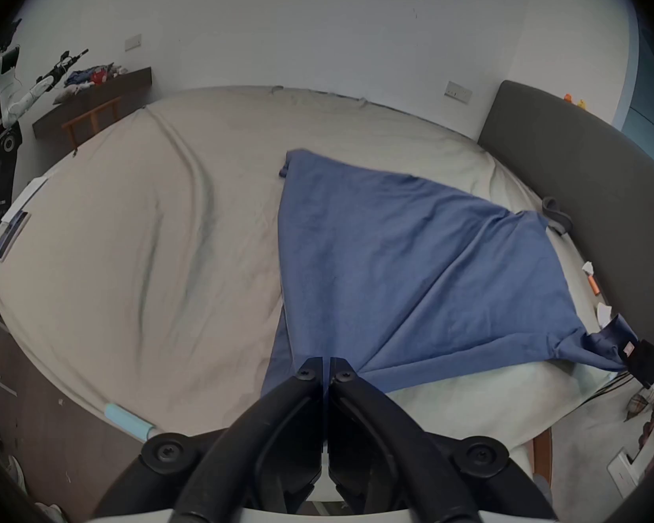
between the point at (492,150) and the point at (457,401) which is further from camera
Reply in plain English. Checking the point at (492,150) against the point at (457,401), the farther from the camera turns out to be the point at (492,150).
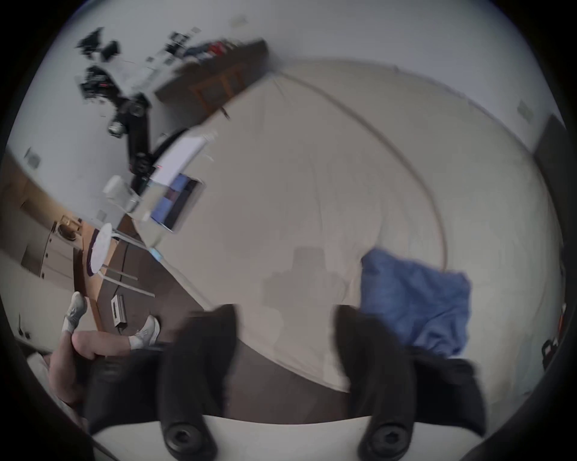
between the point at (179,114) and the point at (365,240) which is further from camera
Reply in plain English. Checking the point at (179,114) against the point at (365,240), the farther from the camera turns out to be the point at (179,114).
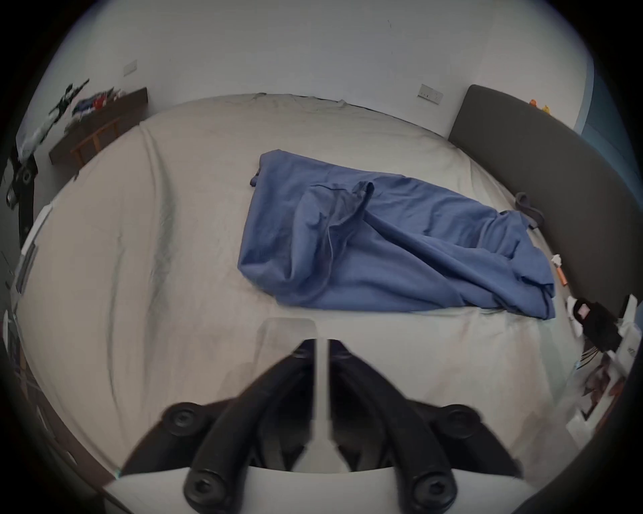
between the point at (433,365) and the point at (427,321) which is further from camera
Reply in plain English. Checking the point at (433,365) against the point at (427,321), the farther from the camera turns out to be the point at (427,321).
